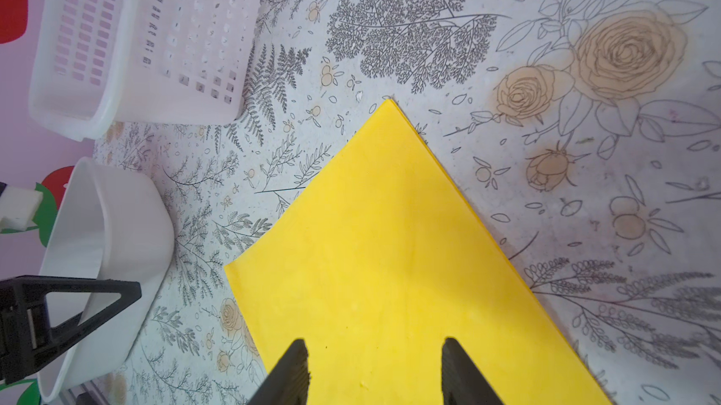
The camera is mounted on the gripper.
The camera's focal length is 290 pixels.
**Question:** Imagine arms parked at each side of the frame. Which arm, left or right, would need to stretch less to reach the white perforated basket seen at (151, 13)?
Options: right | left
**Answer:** left

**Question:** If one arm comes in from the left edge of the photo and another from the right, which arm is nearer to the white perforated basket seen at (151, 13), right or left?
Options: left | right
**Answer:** left

